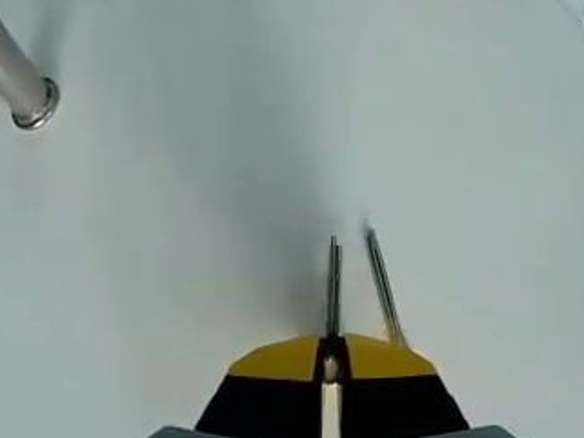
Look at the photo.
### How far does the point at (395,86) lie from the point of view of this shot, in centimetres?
The z-distance from the camera to the point at (395,86) is 16 cm.

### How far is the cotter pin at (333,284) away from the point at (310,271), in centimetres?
The vector from the cotter pin at (333,284) to the point at (310,271) has a length of 1 cm.

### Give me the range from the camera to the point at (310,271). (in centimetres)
The point at (310,271) lies at roughly 14 cm from the camera.

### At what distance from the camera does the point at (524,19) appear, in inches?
The point at (524,19) is at a depth of 7 in.

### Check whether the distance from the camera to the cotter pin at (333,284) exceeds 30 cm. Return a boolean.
False

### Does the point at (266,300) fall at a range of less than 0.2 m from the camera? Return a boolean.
True

